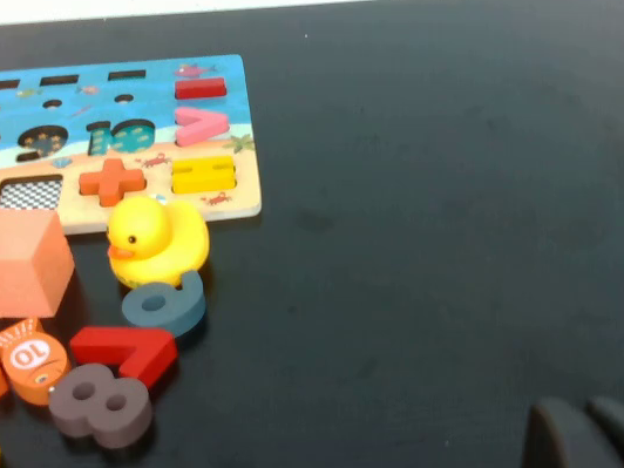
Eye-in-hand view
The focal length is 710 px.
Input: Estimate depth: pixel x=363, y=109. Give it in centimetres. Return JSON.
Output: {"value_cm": 41.6}
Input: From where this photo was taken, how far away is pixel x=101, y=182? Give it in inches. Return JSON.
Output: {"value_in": 13.3}
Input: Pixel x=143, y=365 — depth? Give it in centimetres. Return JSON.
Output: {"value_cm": 25.3}
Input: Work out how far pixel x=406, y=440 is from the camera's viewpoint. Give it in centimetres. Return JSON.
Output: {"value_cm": 24.5}
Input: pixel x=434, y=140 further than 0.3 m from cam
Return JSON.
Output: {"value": true}
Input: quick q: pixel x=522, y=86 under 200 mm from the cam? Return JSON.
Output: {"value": false}
